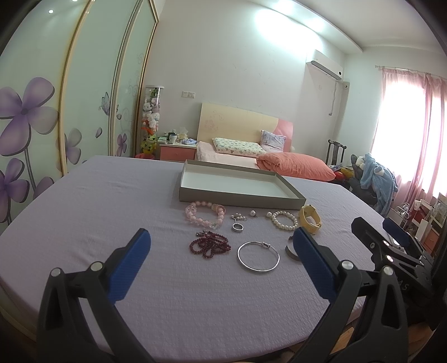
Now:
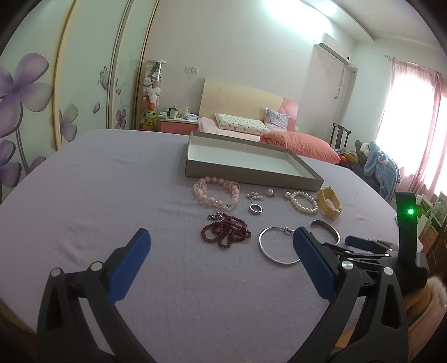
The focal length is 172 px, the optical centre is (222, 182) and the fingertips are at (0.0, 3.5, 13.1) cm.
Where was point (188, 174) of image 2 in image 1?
[181, 199]
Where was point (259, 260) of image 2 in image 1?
[236, 268]
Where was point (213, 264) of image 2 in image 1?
[197, 270]
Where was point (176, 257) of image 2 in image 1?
[168, 263]
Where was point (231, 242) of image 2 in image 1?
[213, 253]
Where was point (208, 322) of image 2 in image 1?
[190, 312]
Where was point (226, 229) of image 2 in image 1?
[210, 243]
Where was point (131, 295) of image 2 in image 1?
[130, 294]
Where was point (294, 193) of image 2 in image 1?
[276, 212]
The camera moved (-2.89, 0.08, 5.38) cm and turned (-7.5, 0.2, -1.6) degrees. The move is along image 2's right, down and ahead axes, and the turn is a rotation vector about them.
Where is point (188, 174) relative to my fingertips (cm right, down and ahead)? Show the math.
In image 1: (181, 199)
Lens distortion: small
Corrected for the turn = (181, 199) rotated by (7.5, -0.2, 1.6) degrees = (180, 175)
Shift in x = 180 - 188 = -8 px, too small to triangulate
Estimated depth ≈ 31.7 cm
Right of the camera ≈ -6.5 cm
Down from the camera ≈ -1.5 cm
From the fingertips = (right, down, depth) - fingertips = (-6.5, -1.5, 31.7) - (0.0, 3.5, 13.1) = (-6.5, -5.0, 18.6) cm
Between the fingers? no
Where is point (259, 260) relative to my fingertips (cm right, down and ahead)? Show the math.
In image 1: (236, 268)
Lens distortion: too large to triangulate
Estimated depth ≈ 19.1 cm
Right of the camera ≈ 4.5 cm
Down from the camera ≈ 9.5 cm
From the fingertips = (right, down, depth) - fingertips = (4.5, 9.5, 19.1) - (0.0, 3.5, 13.1) = (4.5, 6.0, 6.0) cm
Between the fingers? no
